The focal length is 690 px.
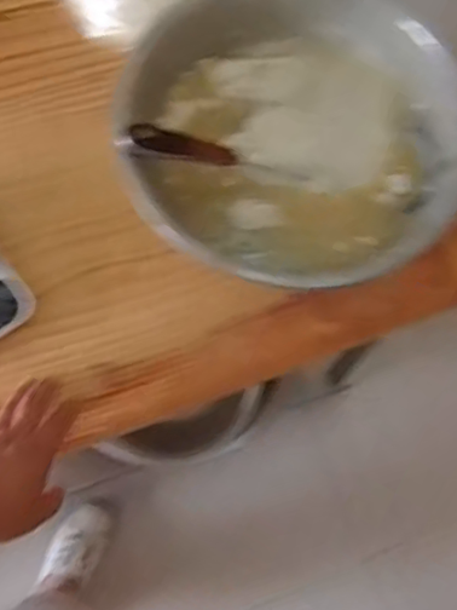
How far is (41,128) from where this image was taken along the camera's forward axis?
0.710 metres

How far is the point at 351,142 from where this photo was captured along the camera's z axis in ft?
2.208

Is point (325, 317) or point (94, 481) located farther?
point (94, 481)

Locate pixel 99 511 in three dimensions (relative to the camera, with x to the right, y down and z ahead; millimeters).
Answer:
(-212, 341, 1208)

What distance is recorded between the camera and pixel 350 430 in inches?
47.08

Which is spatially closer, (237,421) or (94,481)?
(237,421)

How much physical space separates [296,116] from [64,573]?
0.827 m

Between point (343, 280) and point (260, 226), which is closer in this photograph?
point (343, 280)

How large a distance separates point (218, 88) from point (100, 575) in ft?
2.801

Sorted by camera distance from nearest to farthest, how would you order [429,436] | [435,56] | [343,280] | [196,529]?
[343,280], [435,56], [196,529], [429,436]

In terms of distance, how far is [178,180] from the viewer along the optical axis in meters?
0.655

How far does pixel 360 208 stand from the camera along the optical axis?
65.4cm

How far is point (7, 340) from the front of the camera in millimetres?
642

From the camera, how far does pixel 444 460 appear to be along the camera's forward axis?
175.9 centimetres

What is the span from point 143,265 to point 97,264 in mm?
44

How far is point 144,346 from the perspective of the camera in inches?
25.95

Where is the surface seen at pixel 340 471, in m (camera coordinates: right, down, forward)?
(0.192, 0.280, 1.195)

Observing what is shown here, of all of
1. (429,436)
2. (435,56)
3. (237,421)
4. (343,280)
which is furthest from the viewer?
(429,436)

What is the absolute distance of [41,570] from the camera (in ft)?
3.764

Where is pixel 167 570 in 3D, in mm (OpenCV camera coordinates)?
(-98, 437, 1201)

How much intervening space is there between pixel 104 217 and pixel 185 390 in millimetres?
187

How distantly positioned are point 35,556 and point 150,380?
660 mm

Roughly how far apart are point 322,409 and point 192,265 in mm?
603
